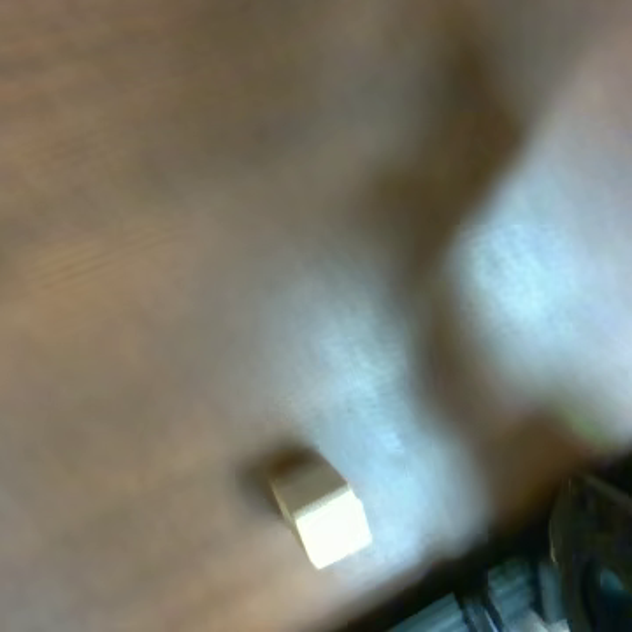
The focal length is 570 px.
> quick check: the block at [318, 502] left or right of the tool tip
For the block at [318, 502], it's right.
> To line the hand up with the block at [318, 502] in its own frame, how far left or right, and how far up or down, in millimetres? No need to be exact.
It's 38mm to the right and 116mm down in the gripper's frame.
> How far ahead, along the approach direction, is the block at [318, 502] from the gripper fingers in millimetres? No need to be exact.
Still 124mm.
